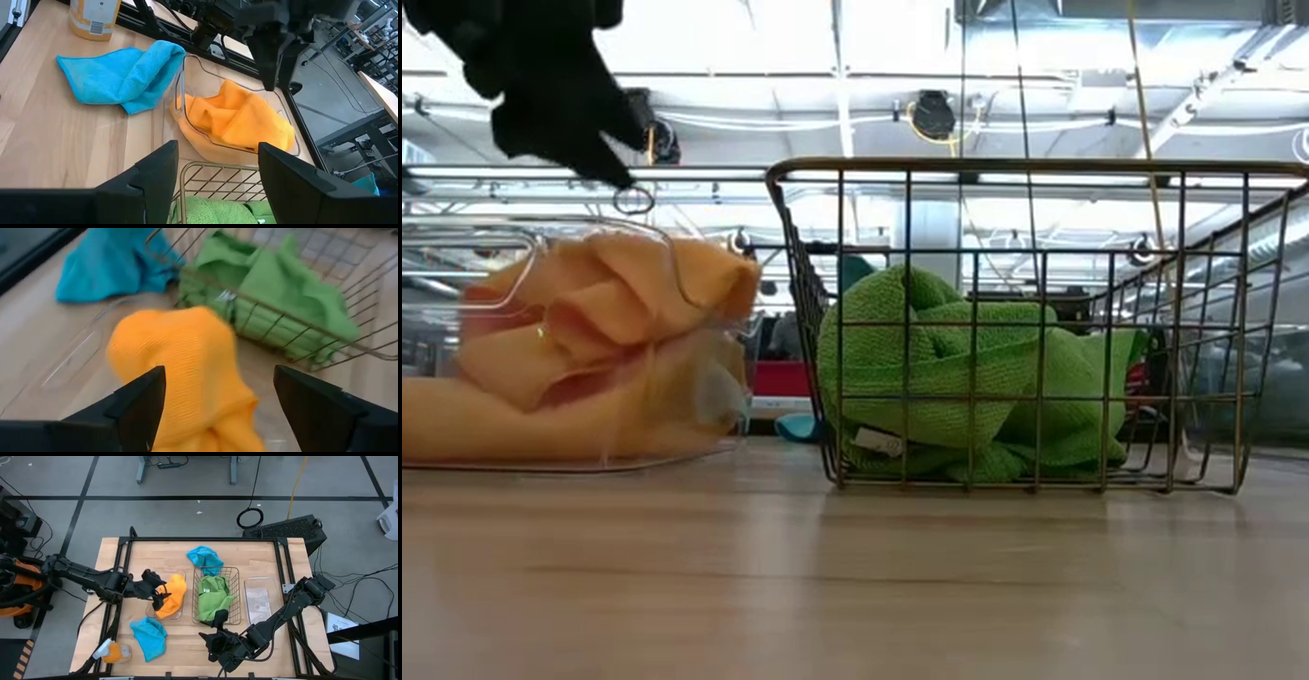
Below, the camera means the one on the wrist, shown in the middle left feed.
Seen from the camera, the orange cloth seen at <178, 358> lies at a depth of 6.9 inches.
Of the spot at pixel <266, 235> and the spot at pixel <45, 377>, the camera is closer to the spot at pixel <45, 377>.
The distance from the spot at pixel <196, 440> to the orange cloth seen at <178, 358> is 3.0 inches.
